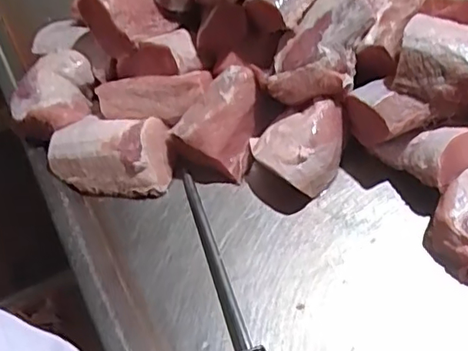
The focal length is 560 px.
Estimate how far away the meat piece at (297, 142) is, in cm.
75.6
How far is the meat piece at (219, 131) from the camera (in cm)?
78.9
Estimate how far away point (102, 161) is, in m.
0.753
